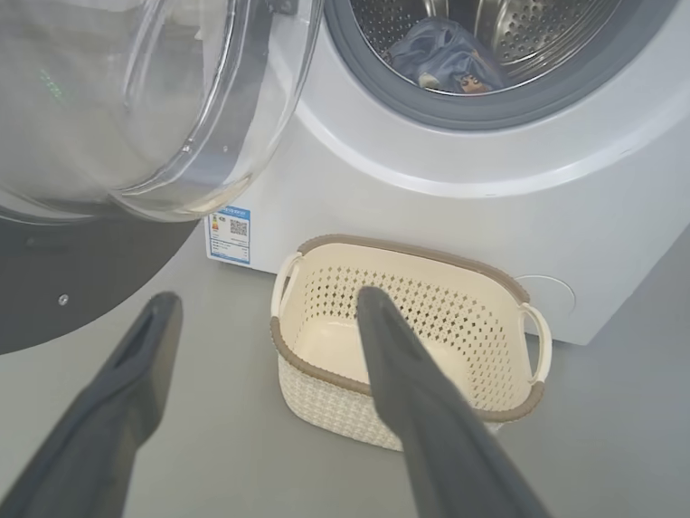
Roughly how far is point column 276, row 316 from point column 645, row 262 in the actual scene (cm)?
42.1
Tell me how far into the scene point column 276, row 316 sits, measured from the camera. Give it in cm.
45.3
Is the camera closer to point column 518, row 305 than to point column 620, row 114? True or false?
False.
